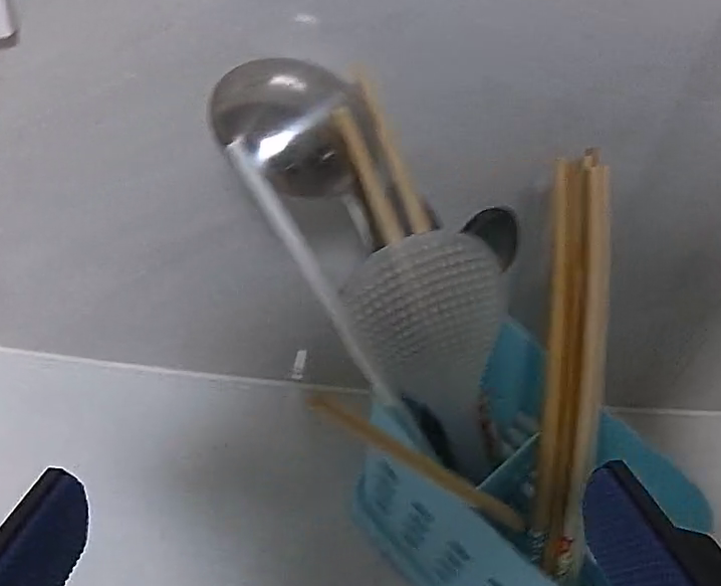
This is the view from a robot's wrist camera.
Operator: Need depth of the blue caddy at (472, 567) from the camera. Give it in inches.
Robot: 10.1 in
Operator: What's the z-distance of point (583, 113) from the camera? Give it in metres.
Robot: 0.246 m
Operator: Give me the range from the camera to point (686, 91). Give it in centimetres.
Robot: 23.1 cm
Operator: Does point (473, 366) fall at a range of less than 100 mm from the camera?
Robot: no
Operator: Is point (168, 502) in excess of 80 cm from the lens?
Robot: no
